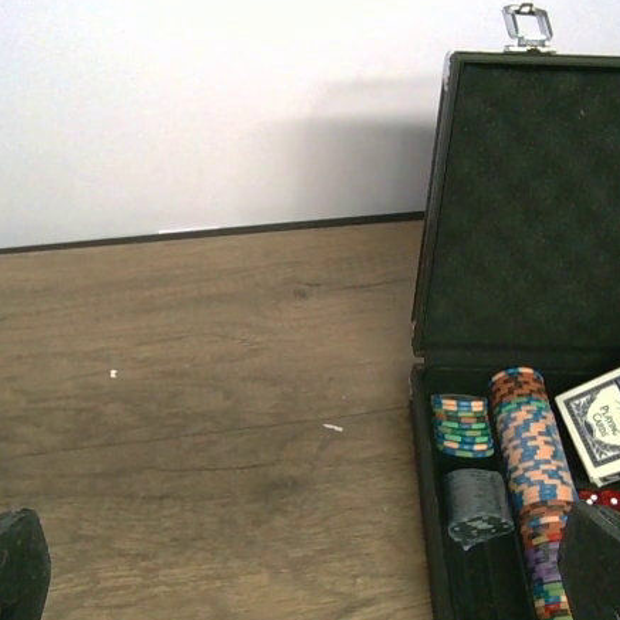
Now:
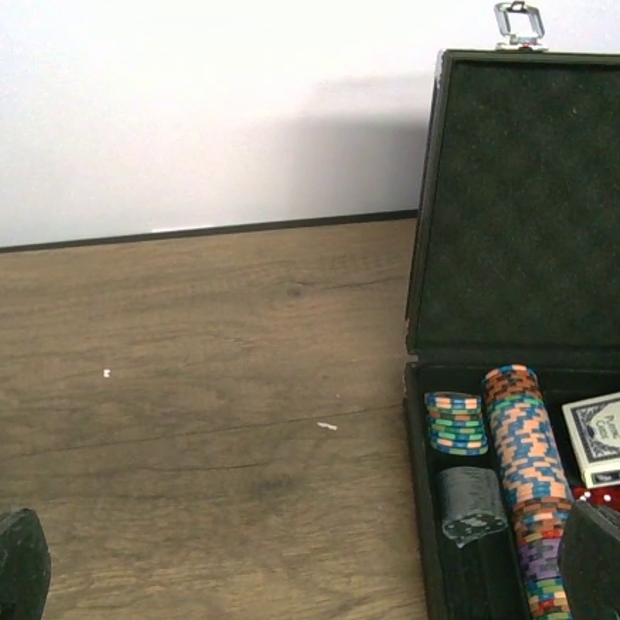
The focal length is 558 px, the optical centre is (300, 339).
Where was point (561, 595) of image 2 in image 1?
[564, 596]
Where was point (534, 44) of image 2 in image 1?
[542, 46]
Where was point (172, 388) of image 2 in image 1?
[178, 388]
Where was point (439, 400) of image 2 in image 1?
[445, 402]
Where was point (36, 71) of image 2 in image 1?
[44, 73]
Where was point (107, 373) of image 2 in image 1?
[113, 374]
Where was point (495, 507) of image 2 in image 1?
[501, 509]
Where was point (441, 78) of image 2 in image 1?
[449, 80]
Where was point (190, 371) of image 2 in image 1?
[197, 371]
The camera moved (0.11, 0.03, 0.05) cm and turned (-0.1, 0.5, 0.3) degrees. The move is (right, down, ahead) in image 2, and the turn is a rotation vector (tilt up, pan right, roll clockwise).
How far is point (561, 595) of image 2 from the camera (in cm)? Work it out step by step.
Same point in image 1: (564, 596)
Lens distortion: small
Corrected for the turn = (564, 596) rotated by (0.1, -0.5, -0.3) degrees = (559, 592)
Shift in y = 592 − 595 = -3 px, too small to triangulate
Estimated depth ≈ 29.9 cm
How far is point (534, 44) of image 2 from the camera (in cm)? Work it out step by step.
Same point in image 1: (542, 46)
Lens distortion: small
Corrected for the turn = (542, 46) rotated by (0.1, -0.5, -0.3) degrees = (535, 45)
Shift in x = 535 − 534 = 1 px, too small to triangulate
Estimated depth ≈ 31.8 cm
